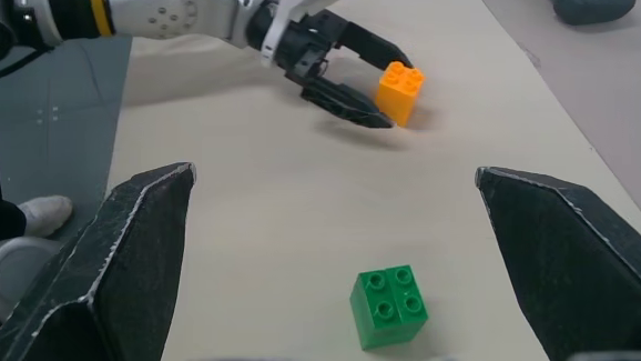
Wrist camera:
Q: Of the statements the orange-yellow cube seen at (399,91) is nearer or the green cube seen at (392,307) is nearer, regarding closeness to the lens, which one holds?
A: the green cube is nearer
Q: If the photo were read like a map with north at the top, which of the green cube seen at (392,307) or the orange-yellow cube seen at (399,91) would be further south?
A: the green cube
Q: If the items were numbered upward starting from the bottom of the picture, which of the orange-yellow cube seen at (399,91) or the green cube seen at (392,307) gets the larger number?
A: the orange-yellow cube
